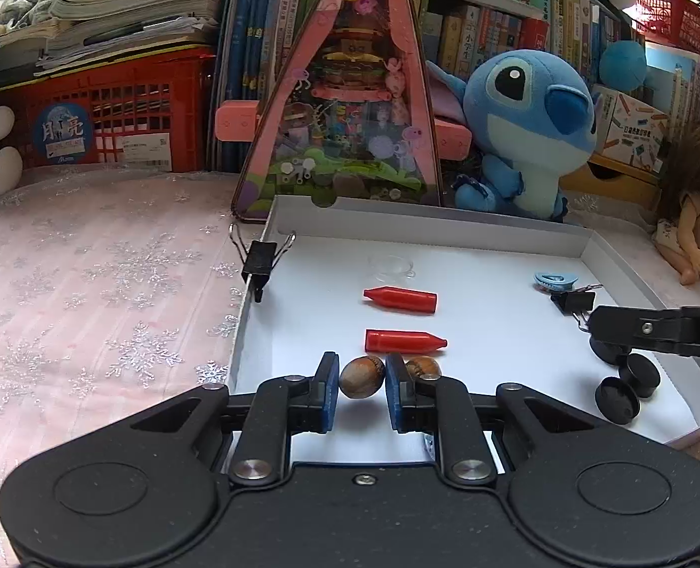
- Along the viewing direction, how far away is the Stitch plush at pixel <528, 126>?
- Approximately 27.2 cm.
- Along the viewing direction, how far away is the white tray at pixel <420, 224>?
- Approximately 29.6 cm.
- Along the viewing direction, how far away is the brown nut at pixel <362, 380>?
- Approximately 14.4 cm.
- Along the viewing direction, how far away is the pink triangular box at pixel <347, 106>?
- Approximately 27.5 cm.
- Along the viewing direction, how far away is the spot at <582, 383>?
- Approximately 19.6 cm.
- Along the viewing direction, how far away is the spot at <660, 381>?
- Approximately 19.8 cm.
